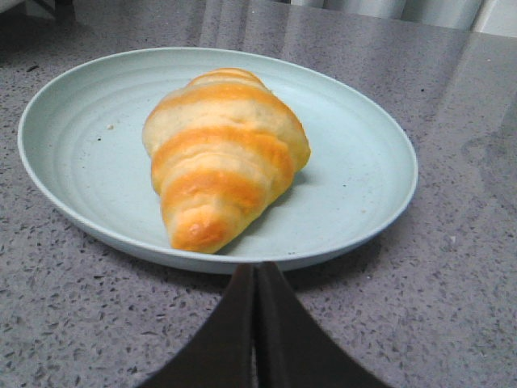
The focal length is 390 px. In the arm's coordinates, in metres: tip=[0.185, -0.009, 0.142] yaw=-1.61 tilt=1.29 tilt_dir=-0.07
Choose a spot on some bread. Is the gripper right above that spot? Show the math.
Bread: at (220, 153)
Where the gripper would land: (254, 363)
Offset right in the image ≈ -0.017 m
Offset up in the image ≈ 0.069 m
Image right, in the arm's axes = (cos(yaw), sin(yaw)) = (cos(-1.61), sin(-1.61)) = (-0.039, -0.999)
Image up, in the arm's axes = (-sin(yaw), cos(yaw)) = (0.999, -0.039)
Move = offset right × image right + offset up × image up = -0.017 × (-0.039, -0.999) + 0.069 × (0.999, -0.039) = (0.070, 0.014) m
New position = tip + move = (0.185, -0.009) + (0.070, 0.014) = (0.255, 0.005) m
Distance to move = √(0.070² + 0.014²) = 0.071 m
Lined up (within 0.02 m)? 0.071 ≥ 0.02, so no
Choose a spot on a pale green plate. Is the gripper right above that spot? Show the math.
Pale green plate: at (355, 203)
Where the gripper would land: (254, 363)
Offset right in the image ≈ 0.055 m
Offset up in the image ≈ 0.088 m
Image right, in the arm's axes = (cos(yaw), sin(yaw)) = (cos(-1.61), sin(-1.61)) = (-0.039, -0.999)
Image up, in the arm's axes = (-sin(yaw), cos(yaw)) = (0.999, -0.039)
Move = offset right × image right + offset up × image up = 0.055 × (-0.039, -0.999) + 0.088 × (0.999, -0.039) = (0.086, -0.058) m
New position = tip + move = (0.185, -0.009) + (0.086, -0.058) = (0.271, -0.067) m
Distance to move = √(0.086² + (-0.058)²) = 0.104 m
Lined up (within 0.02 m)? 0.104 ≥ 0.02, so no
